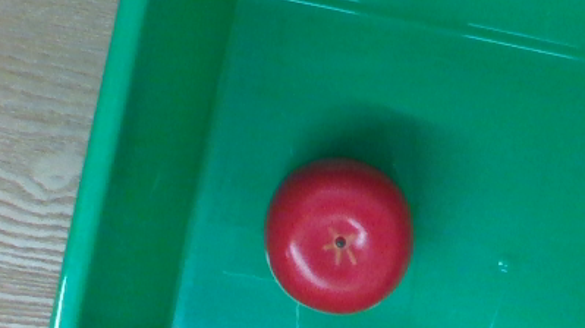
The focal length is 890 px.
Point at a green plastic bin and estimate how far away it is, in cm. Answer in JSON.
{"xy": [556, 109], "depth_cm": 48.1}
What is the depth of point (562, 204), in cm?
48.3
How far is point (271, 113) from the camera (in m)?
0.490
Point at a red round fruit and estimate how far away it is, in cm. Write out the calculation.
Location: (337, 226)
Opposite edges: (339, 160), (339, 312)
Span in pixels = 312 − 160 = 152 px
Actual span ≈ 7.2 cm
Depth = focal length × actual span ÷ span in pixels = 890 × 7.2 ÷ 152 = 42.2 cm
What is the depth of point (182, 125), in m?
0.447
